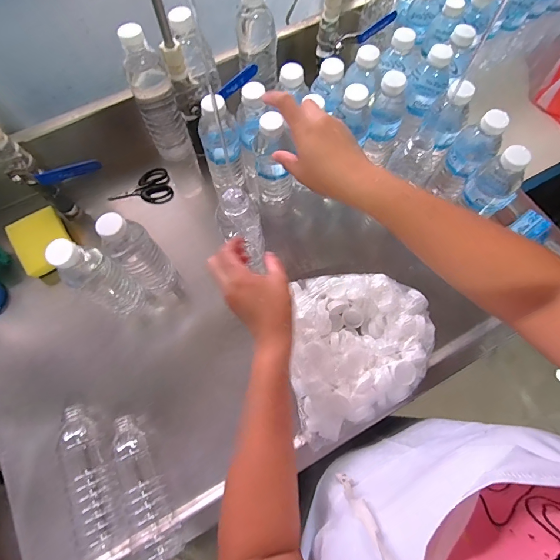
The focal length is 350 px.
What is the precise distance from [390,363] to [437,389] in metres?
0.86

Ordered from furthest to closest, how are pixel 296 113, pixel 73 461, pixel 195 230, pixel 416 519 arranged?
1. pixel 195 230
2. pixel 73 461
3. pixel 296 113
4. pixel 416 519

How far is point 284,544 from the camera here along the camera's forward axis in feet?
1.05

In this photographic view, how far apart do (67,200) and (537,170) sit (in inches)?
36.67

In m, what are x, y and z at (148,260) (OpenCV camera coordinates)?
(-0.175, -0.026, 0.463)

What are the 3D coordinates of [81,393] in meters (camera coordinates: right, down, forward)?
(-0.291, 0.167, 0.511)

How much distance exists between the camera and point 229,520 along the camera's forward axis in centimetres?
32.5

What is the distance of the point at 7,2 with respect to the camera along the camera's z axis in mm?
496

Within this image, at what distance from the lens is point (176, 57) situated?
46.1cm

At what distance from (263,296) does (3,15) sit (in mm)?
565

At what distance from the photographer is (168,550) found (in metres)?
0.41

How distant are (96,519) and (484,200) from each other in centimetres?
65.3

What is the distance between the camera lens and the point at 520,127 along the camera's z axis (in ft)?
2.44

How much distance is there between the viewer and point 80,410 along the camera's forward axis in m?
0.48

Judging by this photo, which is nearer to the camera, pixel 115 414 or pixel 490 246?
pixel 490 246

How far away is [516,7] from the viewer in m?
0.66

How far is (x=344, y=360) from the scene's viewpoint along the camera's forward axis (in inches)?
17.52

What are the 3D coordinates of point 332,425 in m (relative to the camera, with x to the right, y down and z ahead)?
(0.068, 0.190, 0.455)

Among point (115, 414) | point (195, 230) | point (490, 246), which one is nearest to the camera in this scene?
point (490, 246)

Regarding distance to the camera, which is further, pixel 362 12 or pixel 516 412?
pixel 516 412

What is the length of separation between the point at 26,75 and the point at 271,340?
58.0 centimetres

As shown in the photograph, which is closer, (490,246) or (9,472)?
(490,246)

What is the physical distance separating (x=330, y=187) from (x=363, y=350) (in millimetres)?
224
